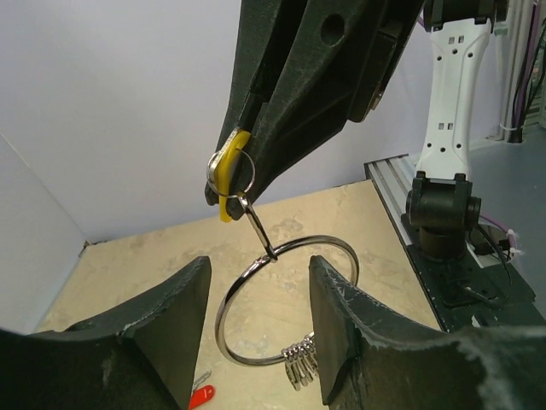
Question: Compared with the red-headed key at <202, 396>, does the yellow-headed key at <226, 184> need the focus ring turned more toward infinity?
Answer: No.

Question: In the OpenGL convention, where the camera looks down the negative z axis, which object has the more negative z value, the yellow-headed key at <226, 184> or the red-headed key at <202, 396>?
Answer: The red-headed key.

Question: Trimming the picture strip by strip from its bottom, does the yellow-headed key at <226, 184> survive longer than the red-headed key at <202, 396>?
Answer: Yes.

